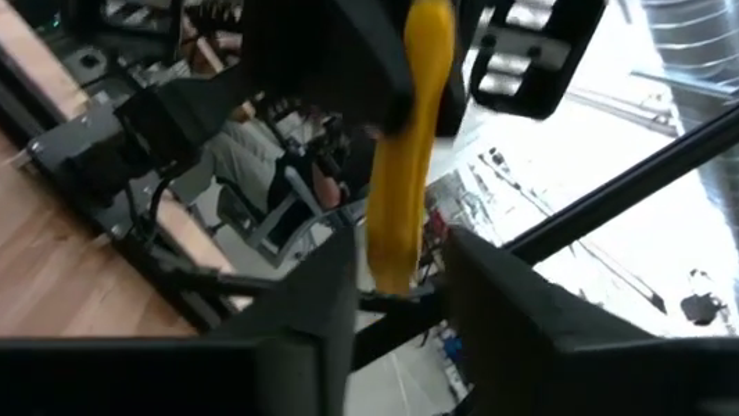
* **pre-approach TCP alignment for the banana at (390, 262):** Left 0.2 inches, down 0.3 inches.
* **end effector to the banana axial:** 0.3 inches.
